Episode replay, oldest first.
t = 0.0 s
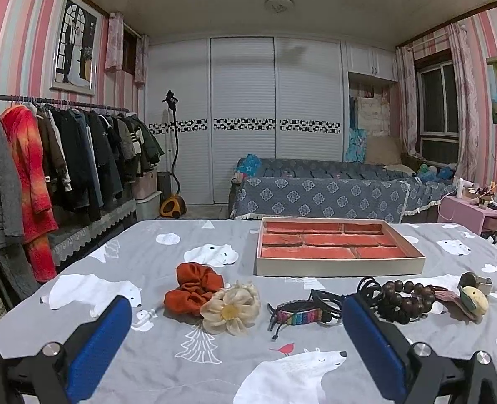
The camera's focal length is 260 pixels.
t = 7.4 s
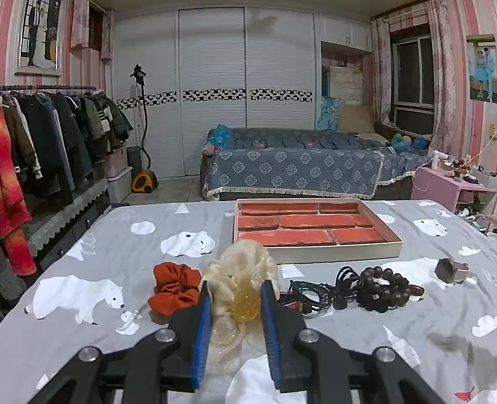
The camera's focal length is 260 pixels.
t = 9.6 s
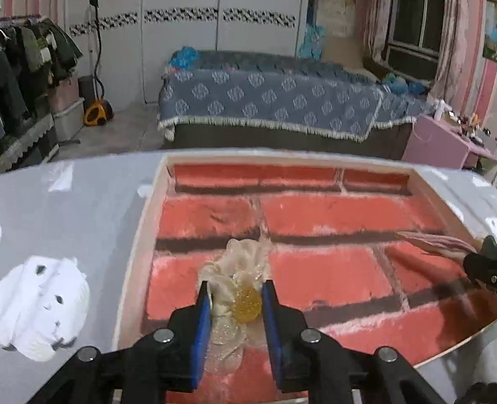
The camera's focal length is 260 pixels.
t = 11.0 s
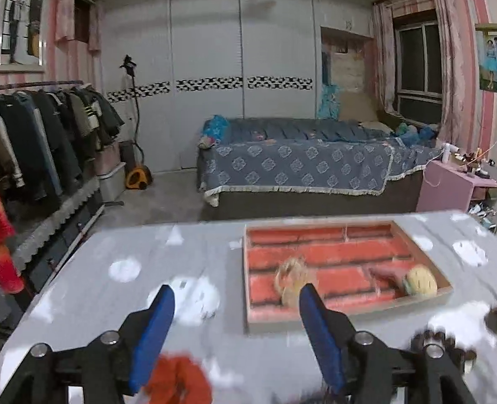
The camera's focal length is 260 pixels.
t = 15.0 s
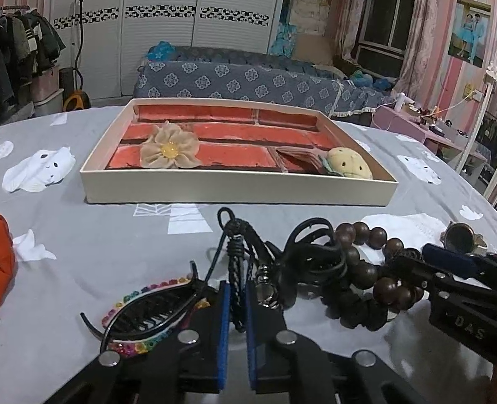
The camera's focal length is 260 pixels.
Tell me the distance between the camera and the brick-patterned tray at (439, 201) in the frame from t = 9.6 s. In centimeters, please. 25.8cm
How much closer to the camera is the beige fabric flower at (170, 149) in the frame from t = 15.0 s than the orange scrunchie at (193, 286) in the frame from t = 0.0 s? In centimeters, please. 8.2cm
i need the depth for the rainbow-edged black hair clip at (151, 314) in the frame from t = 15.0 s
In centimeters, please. 11.7cm
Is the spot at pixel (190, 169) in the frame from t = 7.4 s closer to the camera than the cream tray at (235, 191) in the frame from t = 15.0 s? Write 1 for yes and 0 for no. 0
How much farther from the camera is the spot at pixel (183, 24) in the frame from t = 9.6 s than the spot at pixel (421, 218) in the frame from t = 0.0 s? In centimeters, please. 73.3cm
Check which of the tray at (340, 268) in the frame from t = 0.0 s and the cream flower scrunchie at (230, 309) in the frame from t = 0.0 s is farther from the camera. the tray
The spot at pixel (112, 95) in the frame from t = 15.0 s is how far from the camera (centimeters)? 285.5cm
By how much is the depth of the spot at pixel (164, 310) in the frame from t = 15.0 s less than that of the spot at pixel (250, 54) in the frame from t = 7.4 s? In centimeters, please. 307.9cm
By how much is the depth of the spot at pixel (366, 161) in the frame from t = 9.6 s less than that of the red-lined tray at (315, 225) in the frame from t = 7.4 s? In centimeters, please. 27.5cm
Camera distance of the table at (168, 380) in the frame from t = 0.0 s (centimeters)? 20.4cm
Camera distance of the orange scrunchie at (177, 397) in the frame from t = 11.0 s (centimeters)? 18.8cm
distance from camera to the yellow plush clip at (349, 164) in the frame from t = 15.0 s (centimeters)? 26.0cm
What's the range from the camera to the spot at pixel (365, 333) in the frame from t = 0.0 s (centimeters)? 8.2cm
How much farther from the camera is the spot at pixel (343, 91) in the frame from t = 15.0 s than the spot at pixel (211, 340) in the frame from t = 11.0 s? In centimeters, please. 130.0cm
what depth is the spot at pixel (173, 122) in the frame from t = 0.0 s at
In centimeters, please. 341.5cm
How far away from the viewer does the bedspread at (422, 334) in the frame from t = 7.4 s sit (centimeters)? 25.5cm
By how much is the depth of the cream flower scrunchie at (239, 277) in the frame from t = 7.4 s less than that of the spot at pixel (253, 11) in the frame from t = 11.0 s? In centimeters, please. 264.4cm
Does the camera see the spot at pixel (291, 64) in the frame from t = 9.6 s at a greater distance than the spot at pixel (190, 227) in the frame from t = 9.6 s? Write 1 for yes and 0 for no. 1
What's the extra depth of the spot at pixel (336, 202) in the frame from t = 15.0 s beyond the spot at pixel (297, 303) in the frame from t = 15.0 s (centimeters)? 10.0cm
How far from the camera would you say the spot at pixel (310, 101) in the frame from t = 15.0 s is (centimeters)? 157.4cm
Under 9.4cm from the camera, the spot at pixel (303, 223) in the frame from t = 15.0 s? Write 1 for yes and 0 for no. 0
